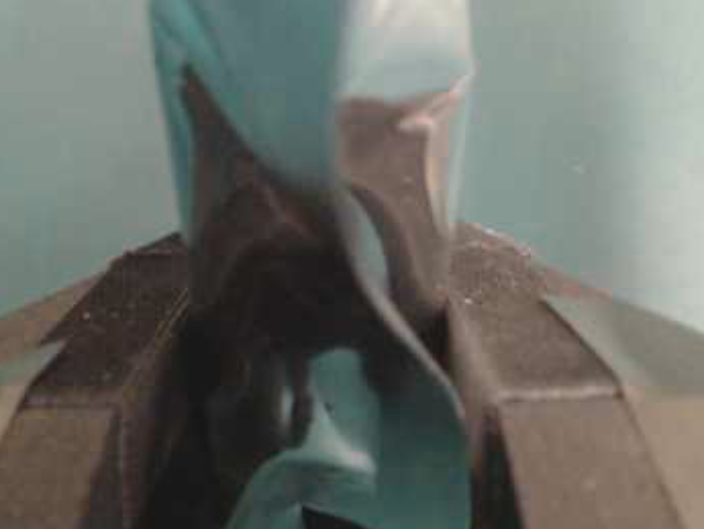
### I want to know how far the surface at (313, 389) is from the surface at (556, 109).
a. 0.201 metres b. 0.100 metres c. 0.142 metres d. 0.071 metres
d

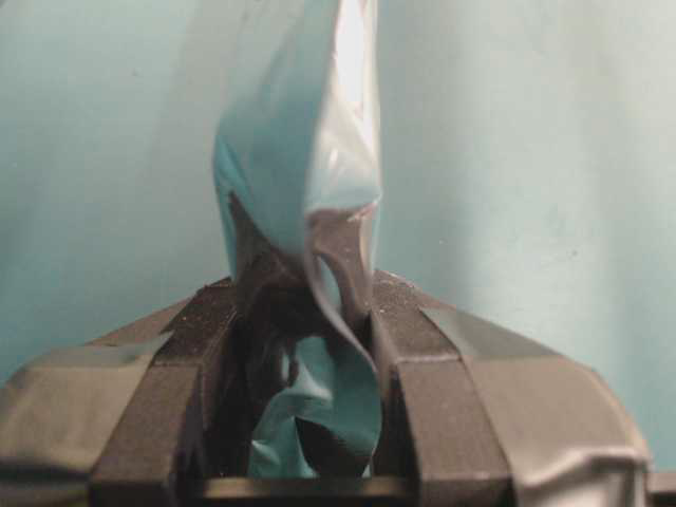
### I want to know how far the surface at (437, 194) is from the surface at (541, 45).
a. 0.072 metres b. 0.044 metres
a

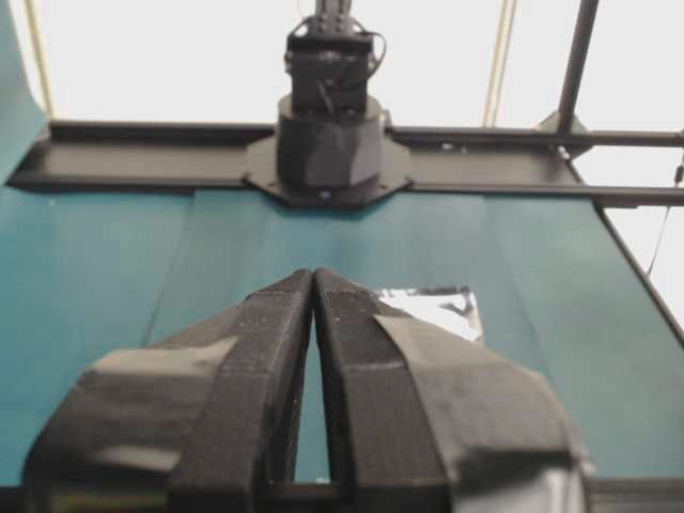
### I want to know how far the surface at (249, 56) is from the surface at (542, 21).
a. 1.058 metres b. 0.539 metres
b

